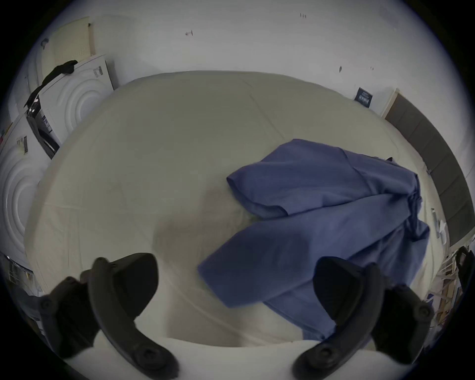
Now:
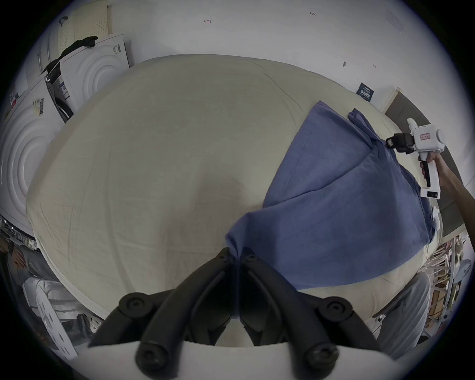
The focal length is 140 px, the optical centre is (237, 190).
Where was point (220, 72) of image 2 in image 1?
[196, 99]
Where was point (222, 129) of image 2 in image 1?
[182, 221]
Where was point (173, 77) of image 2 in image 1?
[142, 111]
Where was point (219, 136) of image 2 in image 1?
[178, 235]
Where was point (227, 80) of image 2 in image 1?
[202, 114]
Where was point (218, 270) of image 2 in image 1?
on the gripper
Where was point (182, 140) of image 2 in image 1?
[138, 240]
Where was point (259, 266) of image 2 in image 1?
on the gripper
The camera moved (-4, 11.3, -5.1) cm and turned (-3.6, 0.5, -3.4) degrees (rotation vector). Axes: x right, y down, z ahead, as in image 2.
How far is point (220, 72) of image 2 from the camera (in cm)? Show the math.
Match in image 1: (196, 99)
Lens distortion: too large to triangulate
Estimated depth ≈ 33.7 cm
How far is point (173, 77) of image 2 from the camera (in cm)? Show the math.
Match in image 1: (142, 111)
Lens distortion: too large to triangulate
Estimated depth ≈ 31.3 cm
